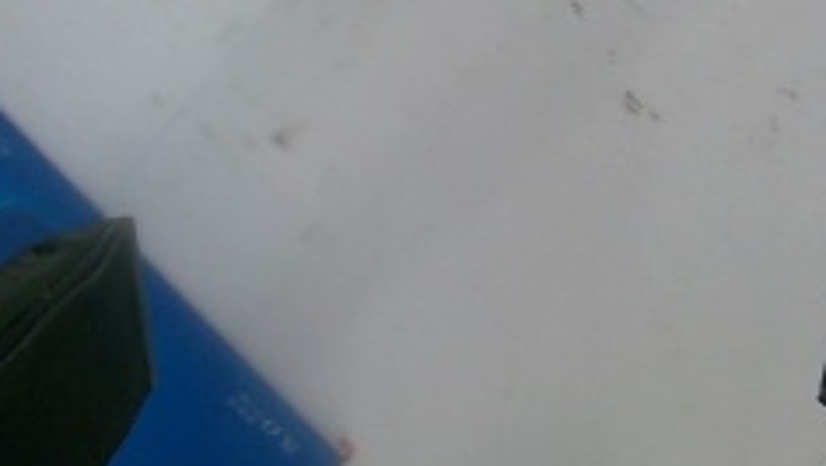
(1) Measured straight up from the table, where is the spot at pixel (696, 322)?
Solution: 0.0 in
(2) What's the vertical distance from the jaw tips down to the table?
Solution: 7.9 in
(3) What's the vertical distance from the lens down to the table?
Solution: 12.3 in
